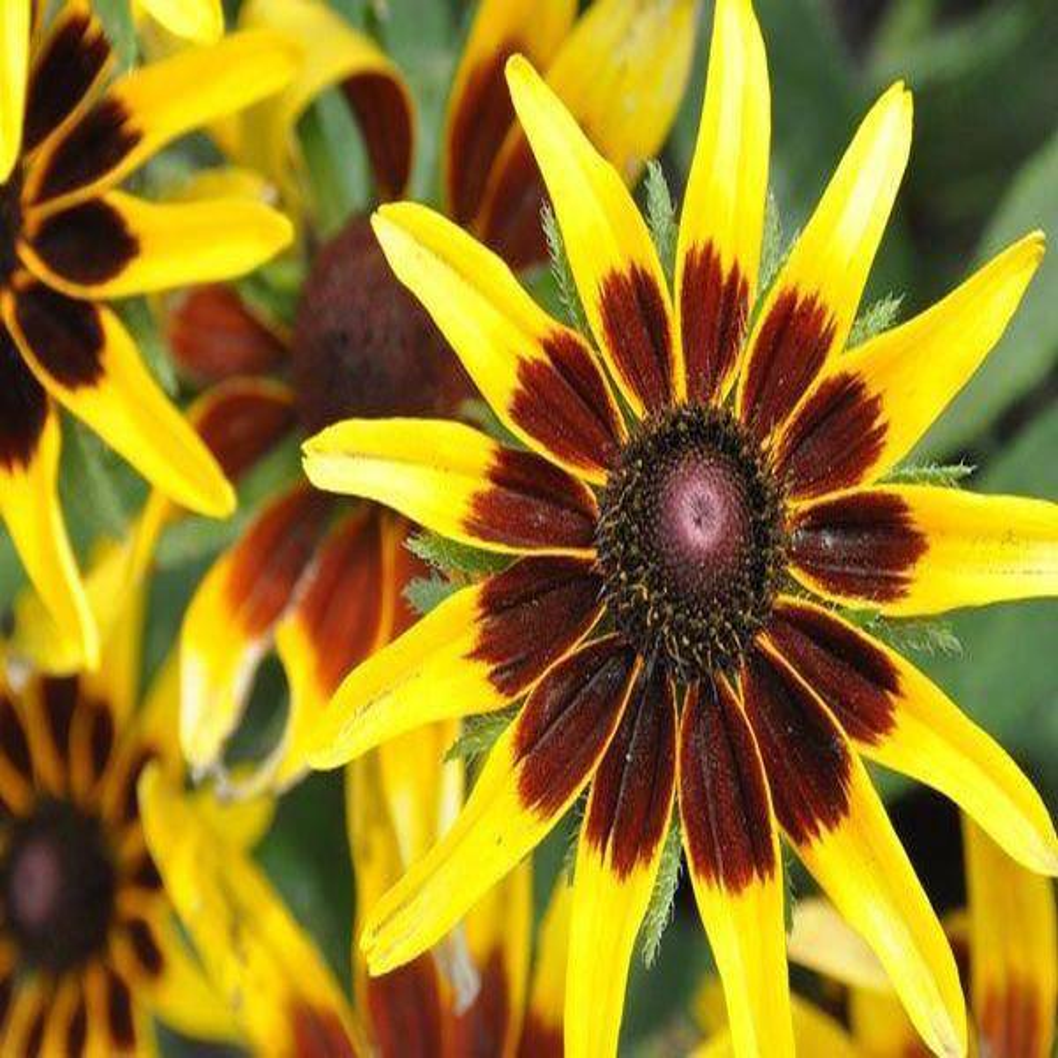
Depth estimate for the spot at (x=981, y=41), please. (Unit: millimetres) 388 millimetres, roughly.
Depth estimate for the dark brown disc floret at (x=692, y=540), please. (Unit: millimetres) 284 millimetres, roughly.
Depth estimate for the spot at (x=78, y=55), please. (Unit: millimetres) 306 millimetres, roughly.
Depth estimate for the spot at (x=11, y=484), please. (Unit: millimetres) 305 millimetres, roughly.
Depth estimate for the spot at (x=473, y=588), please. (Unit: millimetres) 283 millimetres, roughly.
